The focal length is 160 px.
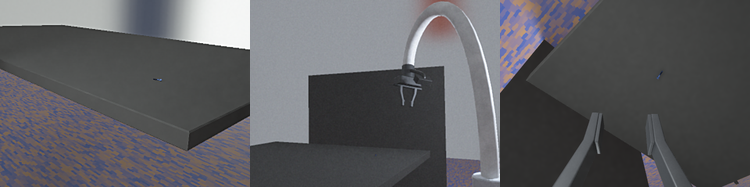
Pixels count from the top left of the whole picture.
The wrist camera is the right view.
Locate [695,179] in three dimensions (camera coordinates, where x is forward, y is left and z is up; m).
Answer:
(0.676, -0.293, -0.360)

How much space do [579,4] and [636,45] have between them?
2.913 ft

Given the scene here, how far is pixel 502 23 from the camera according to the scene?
1.002 m

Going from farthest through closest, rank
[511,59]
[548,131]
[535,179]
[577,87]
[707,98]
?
1. [511,59]
2. [548,131]
3. [535,179]
4. [707,98]
5. [577,87]

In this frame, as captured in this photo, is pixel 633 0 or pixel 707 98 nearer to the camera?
pixel 633 0

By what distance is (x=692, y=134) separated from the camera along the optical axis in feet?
1.583

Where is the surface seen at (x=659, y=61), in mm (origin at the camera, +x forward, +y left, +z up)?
(322, -68, 64)

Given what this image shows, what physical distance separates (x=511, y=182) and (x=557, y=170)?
15.5 cm

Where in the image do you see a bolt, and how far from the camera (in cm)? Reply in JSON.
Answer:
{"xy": [658, 77], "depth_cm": 34.0}

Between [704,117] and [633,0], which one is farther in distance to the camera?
[704,117]

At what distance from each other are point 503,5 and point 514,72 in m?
0.456

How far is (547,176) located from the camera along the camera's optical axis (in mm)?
554

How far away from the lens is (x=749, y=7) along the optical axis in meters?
0.281

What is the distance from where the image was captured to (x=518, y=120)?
594 mm

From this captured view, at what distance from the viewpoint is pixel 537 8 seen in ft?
3.205

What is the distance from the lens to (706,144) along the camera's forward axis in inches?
20.71

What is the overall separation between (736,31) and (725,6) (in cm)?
5.8

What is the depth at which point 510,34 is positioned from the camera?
1044mm
